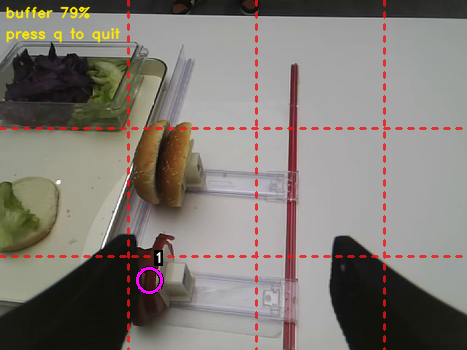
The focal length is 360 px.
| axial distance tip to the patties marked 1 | 14 centimetres. |
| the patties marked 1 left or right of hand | Left. |
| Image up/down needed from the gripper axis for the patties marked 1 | Down. |
